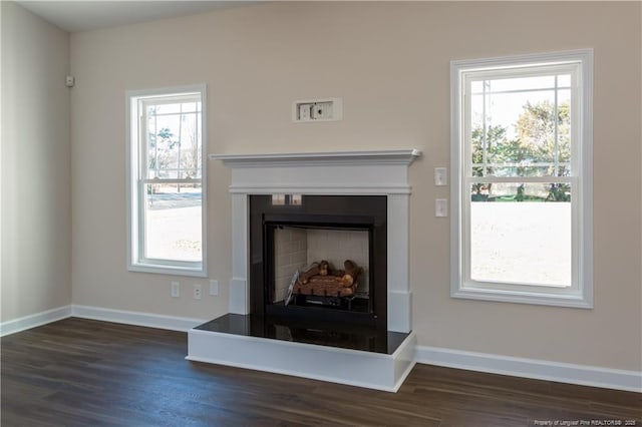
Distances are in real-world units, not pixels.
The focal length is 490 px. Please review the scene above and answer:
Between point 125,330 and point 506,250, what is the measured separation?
319 centimetres

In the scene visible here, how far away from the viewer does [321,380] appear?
3.15 meters

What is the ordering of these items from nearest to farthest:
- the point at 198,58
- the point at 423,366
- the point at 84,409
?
the point at 84,409
the point at 423,366
the point at 198,58

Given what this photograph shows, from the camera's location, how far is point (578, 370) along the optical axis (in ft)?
10.2

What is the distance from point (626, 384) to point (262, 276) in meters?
2.58

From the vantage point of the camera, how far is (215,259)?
13.6 ft

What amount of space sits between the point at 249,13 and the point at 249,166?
1248 mm

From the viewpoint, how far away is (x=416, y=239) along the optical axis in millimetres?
3496

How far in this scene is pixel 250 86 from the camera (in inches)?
156

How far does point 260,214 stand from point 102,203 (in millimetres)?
1694

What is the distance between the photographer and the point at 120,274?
454 centimetres

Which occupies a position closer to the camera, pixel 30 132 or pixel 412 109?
pixel 412 109

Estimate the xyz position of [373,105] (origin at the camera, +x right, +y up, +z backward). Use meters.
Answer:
(0.39, 0.79, -3.59)

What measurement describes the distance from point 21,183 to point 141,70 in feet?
4.76

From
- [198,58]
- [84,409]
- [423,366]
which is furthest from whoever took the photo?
[198,58]

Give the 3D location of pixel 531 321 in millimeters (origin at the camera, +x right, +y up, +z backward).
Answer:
(1380, -708, -3221)

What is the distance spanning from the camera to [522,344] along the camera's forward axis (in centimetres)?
324

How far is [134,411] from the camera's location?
8.89ft

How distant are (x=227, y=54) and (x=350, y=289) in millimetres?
2161

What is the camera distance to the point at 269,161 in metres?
3.79

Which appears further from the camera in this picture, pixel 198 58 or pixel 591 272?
pixel 198 58

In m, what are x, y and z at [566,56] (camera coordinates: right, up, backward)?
(1.54, 0.98, -3.08)

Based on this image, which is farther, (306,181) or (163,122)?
(163,122)
